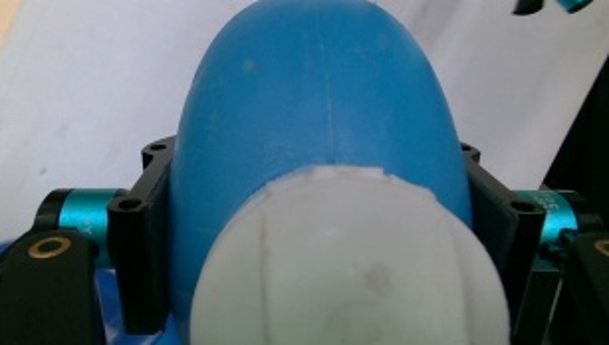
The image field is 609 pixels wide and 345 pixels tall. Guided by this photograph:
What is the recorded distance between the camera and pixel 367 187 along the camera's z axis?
64 mm

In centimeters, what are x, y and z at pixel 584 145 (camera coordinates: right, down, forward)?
(31.1, -3.0, 50.6)

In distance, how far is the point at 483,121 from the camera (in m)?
0.388

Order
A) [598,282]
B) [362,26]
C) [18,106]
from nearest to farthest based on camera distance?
[598,282], [362,26], [18,106]

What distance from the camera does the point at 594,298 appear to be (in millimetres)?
67

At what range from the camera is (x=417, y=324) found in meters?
0.054

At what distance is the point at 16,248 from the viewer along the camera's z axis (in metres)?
0.068

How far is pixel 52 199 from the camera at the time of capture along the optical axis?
0.275ft

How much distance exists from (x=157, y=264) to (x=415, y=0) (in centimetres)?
36.7

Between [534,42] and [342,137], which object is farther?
[534,42]

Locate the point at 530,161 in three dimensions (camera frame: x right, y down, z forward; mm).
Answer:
(195, -10, 390)

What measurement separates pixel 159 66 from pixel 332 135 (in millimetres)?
349

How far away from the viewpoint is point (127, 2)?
1.247 feet

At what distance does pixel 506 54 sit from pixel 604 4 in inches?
3.55

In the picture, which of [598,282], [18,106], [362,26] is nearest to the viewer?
[598,282]

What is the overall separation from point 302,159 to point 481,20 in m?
0.370

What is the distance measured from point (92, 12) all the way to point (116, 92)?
78 millimetres

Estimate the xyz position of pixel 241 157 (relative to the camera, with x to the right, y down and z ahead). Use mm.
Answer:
(-11, -3, 76)

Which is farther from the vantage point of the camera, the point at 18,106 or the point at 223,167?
the point at 18,106

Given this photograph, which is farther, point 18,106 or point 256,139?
point 18,106

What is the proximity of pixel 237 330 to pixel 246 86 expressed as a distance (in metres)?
0.045

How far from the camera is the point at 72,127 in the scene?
385 mm

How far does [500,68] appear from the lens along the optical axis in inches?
15.19
